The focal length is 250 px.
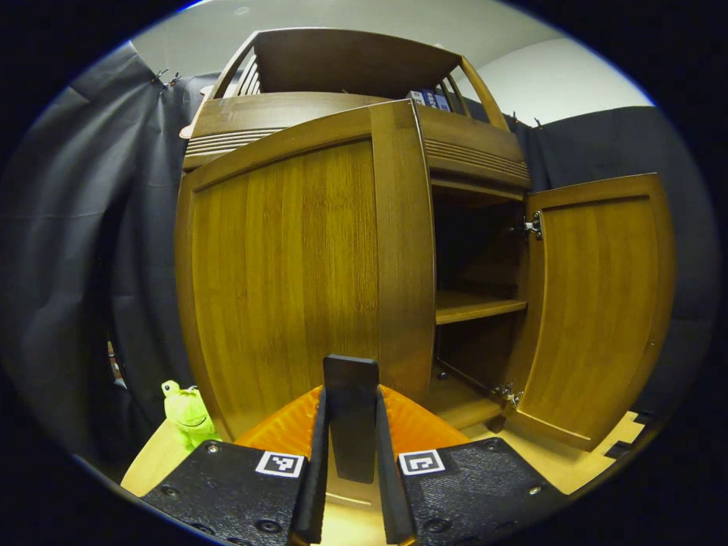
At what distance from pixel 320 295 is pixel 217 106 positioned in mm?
335

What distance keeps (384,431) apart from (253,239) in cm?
17.2

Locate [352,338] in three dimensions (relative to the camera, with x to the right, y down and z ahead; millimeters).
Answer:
(-7, 48, 154)

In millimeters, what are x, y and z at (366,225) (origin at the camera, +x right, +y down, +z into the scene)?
(2, -33, 151)

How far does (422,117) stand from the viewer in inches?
11.91

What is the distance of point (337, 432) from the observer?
0.112 metres

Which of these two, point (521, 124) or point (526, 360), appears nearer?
point (526, 360)

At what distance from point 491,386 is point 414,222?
1.685 ft

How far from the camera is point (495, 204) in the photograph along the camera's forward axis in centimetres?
41.7

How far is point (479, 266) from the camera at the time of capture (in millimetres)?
517

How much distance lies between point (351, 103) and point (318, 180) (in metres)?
0.233

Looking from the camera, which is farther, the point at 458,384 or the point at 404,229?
the point at 458,384

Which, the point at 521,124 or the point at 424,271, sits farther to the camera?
the point at 521,124

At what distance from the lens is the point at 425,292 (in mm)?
140

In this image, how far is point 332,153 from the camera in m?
0.155

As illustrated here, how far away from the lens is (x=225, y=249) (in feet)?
0.625

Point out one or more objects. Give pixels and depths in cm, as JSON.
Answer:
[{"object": "green frog toy", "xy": [187, 412], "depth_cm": 29.1}, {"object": "dark handle", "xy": [351, 415], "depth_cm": 11.2}]

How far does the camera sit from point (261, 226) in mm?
177
